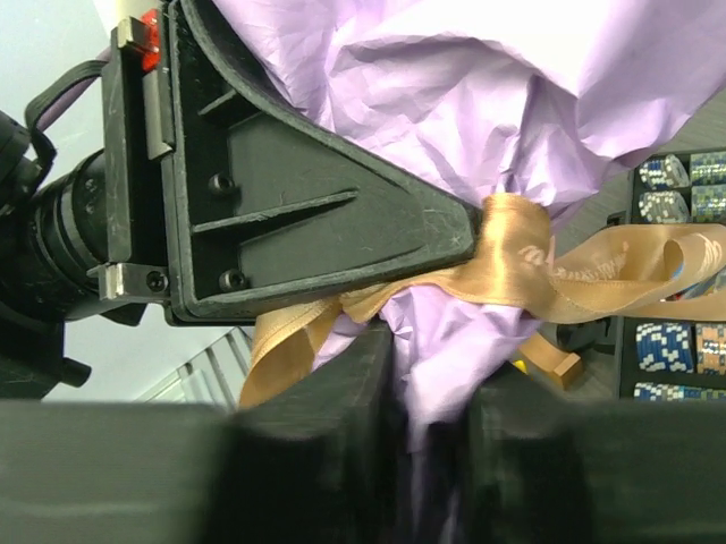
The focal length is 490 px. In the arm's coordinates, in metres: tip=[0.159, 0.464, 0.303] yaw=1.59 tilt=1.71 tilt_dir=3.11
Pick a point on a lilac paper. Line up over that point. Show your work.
Lilac paper: at (513, 96)
Spot straight below the gripper: (423, 329)
Gap right in the image ~ 0.043 m
Gap up in the image ~ 0.009 m
Image right, in the arm's axes = (cos(yaw), sin(yaw)) = (cos(1.59), sin(1.59)) = (-0.019, 1.000)
Image up, in the arm's axes = (-sin(yaw), cos(yaw)) = (-1.000, -0.019)
Move = gap right * image right + gap up * image up = 0.043 * (-0.019, 1.000) + 0.009 * (-1.000, -0.019) = (-0.010, 0.043) m
Target = tip + move = (0.159, 0.464) + (-0.010, 0.043) = (0.149, 0.507) m
Length of the move = sqrt((-0.010)**2 + 0.043**2) = 0.044 m
Lined up before the move (within 0.02 m)? 0.044 >= 0.02, so no
